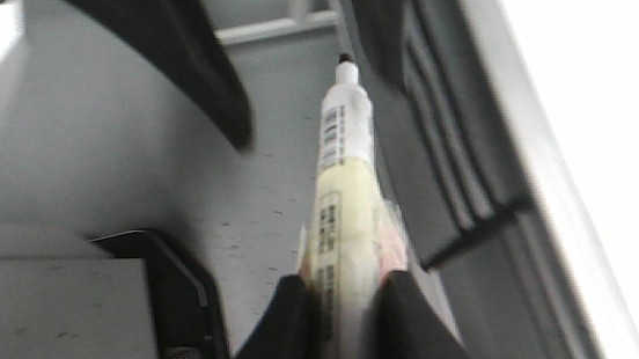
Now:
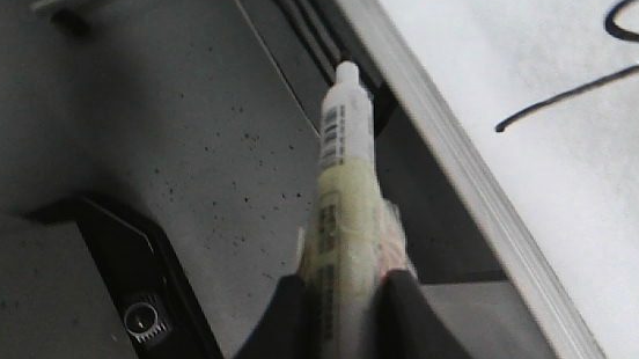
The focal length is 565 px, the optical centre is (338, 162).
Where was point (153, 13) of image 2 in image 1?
[260, 74]
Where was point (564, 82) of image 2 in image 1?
out of view
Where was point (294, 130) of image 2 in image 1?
hidden
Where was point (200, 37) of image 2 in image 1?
[298, 106]
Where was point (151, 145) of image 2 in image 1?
[226, 198]
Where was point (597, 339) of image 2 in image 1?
out of view
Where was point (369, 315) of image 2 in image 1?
on the gripper
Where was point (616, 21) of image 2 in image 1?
out of view
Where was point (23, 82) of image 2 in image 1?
[126, 113]
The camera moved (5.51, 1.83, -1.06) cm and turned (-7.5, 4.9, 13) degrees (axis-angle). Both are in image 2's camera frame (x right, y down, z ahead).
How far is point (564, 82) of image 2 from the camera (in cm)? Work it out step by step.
Match in image 1: out of view, so can't triangulate
Depth by eye ~ 23.9 cm
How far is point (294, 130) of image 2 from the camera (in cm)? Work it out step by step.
Match in image 1: hidden, so can't triangulate
Depth by eye ~ 112.4 cm
